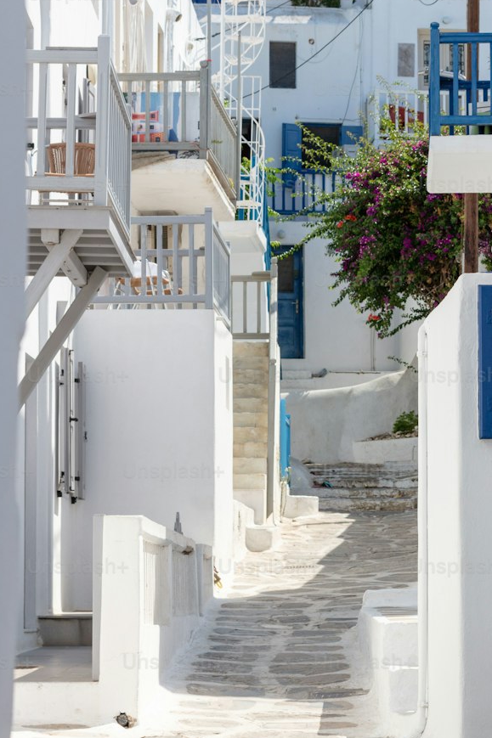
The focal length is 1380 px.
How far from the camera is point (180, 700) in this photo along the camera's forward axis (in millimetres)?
9894

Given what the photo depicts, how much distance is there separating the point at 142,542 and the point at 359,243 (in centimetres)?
961

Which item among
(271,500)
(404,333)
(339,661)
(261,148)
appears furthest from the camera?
(404,333)

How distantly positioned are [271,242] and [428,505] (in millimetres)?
21307

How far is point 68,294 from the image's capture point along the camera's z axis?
13.6 metres

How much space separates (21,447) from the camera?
39.3 feet

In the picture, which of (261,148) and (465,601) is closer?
(465,601)

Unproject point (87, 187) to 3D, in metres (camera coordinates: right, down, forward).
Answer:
(-1.05, -1.21, 9.18)

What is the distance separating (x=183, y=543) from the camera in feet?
38.4

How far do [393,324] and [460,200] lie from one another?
423 inches

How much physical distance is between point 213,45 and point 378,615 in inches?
760

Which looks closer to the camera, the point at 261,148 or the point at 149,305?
the point at 149,305

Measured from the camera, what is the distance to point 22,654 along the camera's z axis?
11.1 metres

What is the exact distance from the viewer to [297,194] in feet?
98.7

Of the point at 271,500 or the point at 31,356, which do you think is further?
the point at 271,500

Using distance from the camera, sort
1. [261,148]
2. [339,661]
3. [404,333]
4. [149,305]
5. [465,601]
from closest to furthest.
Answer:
[465,601] → [339,661] → [149,305] → [261,148] → [404,333]

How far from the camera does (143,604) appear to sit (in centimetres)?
946

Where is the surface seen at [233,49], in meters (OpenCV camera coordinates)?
(-0.24, -5.95, 25.62)

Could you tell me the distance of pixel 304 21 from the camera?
102 ft

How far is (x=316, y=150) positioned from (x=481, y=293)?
22.4m

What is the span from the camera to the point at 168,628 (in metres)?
10.7

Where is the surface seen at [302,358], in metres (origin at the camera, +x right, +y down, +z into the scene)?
(1.22, -0.22, 29.57)

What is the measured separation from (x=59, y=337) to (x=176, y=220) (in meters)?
4.70
